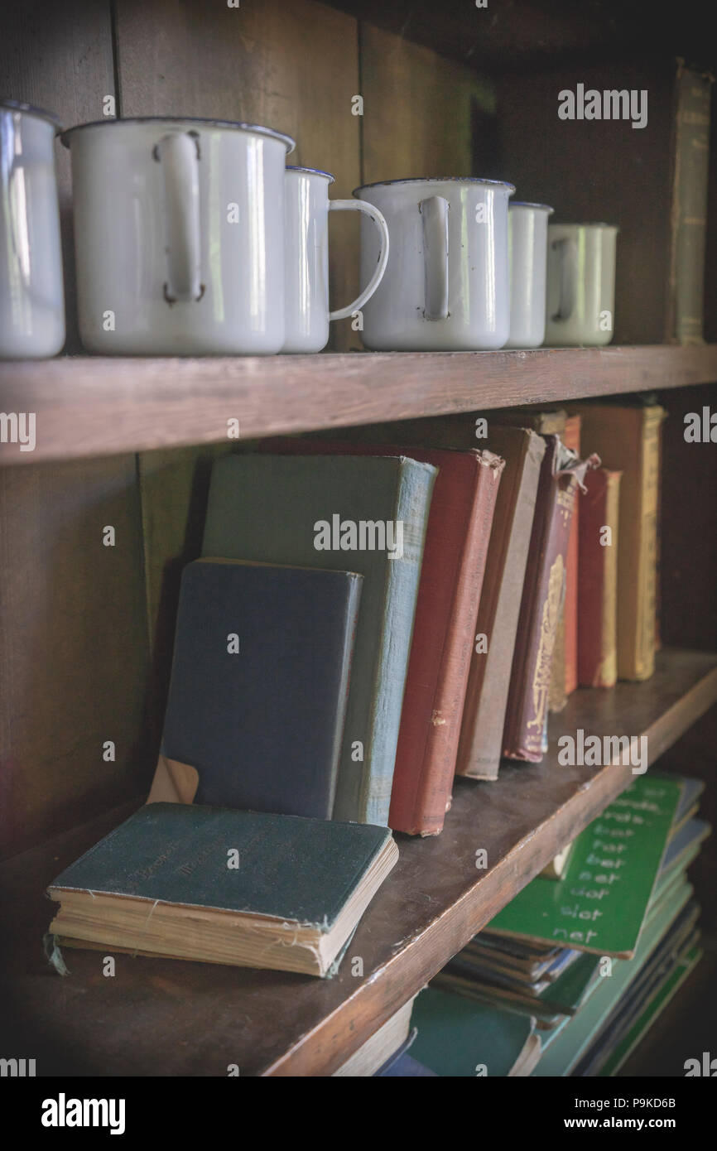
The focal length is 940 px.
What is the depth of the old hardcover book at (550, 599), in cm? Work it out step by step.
Opposite edges: (571, 450), (519, 760)
Actual size ≈ 31.1 cm
Apparent size = √((571 - 519)² + (760 - 450)²) = 314 px
Depth = focal length · actual size / apparent size = 940 · 31.1 / 314 = 93.1 cm
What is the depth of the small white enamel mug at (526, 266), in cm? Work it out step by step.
Opposite edges: (531, 202), (528, 348)
Actual size ≈ 13.6 cm
Apparent size = √((531 - 528)² + (348 - 202)²) = 146 px
Depth = focal length · actual size / apparent size = 940 · 13.6 / 146 = 87.6 cm
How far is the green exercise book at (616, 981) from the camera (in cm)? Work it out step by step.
Opposite edges: (692, 889), (535, 1074)
Actual size ≈ 30.1 cm
Apparent size = √((692 - 535)² + (1074 - 889)²) = 243 px
Depth = focal length · actual size / apparent size = 940 · 30.1 / 243 = 116.4 cm
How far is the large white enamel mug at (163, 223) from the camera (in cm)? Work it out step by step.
Opposite edges: (177, 118), (177, 357)
Actual size ≈ 13.3 cm
Apparent size = 357 - 118 = 239 px
Depth = focal length · actual size / apparent size = 940 · 13.3 / 239 = 52.3 cm
